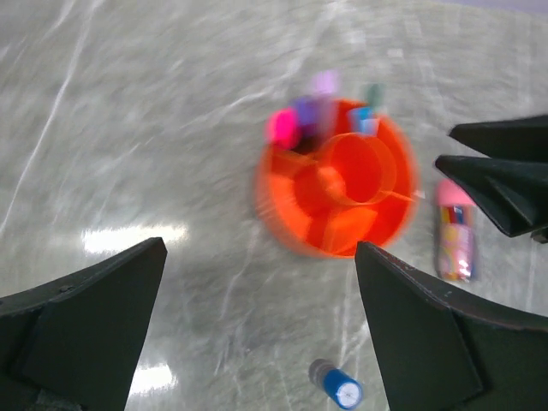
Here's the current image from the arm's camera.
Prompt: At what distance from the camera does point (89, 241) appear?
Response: 12.6in

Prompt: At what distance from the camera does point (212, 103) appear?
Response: 14.7in

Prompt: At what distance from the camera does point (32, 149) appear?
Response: 12.4in

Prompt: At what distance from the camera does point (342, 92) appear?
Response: 16.8in

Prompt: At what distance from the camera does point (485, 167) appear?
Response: 9.2in

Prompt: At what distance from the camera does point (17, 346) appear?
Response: 2.6in

